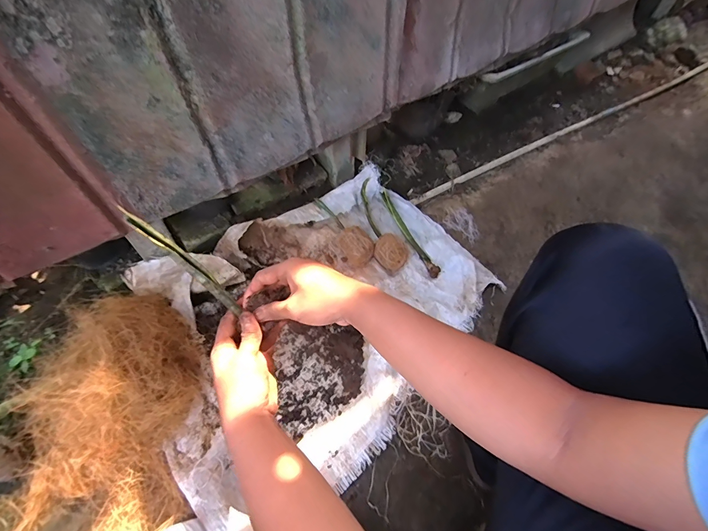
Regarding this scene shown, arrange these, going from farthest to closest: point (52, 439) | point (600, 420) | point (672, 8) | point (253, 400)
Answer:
point (672, 8)
point (52, 439)
point (253, 400)
point (600, 420)

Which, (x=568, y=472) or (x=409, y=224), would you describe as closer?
(x=568, y=472)

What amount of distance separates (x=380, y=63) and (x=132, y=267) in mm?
692

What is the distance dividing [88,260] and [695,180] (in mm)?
1660

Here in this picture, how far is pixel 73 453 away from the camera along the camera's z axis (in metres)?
0.564

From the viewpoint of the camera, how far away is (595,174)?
3.552 feet

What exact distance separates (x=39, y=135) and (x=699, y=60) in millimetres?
2147

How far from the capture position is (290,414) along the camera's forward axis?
697 mm

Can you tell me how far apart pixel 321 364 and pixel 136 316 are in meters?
0.368

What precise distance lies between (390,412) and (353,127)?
0.610 metres

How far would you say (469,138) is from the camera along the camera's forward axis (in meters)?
1.150

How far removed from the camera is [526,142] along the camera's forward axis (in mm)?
1154

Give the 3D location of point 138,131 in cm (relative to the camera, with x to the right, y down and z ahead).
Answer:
(-33.1, -20.5, 53.6)

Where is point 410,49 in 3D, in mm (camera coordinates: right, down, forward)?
(120, -456, 737)

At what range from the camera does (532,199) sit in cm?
101.5

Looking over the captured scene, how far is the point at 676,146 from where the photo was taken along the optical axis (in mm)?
1125

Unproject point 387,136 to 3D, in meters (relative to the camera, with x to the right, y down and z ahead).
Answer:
(0.102, -0.393, 1.063)

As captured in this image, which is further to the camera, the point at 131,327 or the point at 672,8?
the point at 672,8

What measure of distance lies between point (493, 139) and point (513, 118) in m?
0.110

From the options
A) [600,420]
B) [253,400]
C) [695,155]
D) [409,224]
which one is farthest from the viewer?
[695,155]

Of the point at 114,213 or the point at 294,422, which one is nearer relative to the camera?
the point at 114,213

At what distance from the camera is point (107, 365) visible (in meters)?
0.567

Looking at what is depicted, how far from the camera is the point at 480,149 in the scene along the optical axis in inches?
45.50
